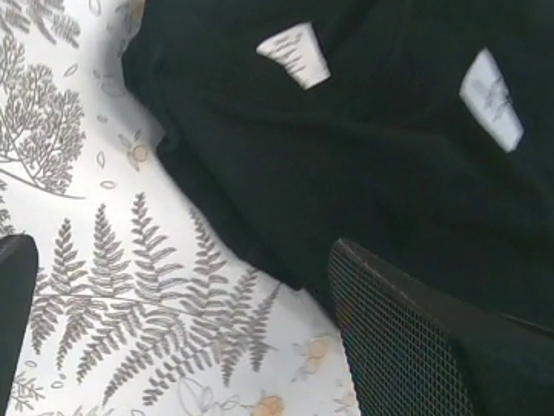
Order the surface at 207,307 and the surface at 536,398 by distance to the camera: which is closest?
The surface at 536,398
How far do you reckon the surface at 448,115 is from the surface at 536,398?
0.296 m
How far do you reckon the surface at 473,390 is from the surface at 54,287?
0.219 m
distance the surface at 145,11 and the surface at 207,307
0.148 m
How far does the surface at 145,11 lie from the point of view of this shot?
0.254 m
